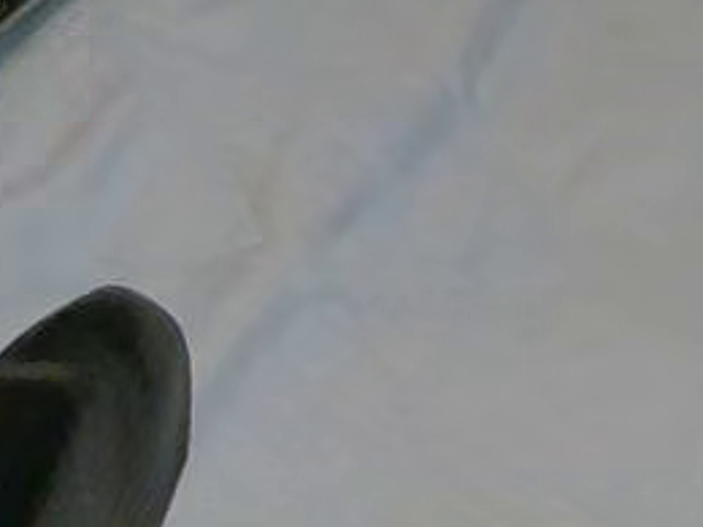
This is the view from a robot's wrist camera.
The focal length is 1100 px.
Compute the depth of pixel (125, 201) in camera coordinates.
33 cm
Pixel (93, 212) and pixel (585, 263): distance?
16 cm
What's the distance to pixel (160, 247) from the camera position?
32 cm
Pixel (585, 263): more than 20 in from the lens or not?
no
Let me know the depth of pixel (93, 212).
33 cm
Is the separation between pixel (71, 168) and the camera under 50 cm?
yes
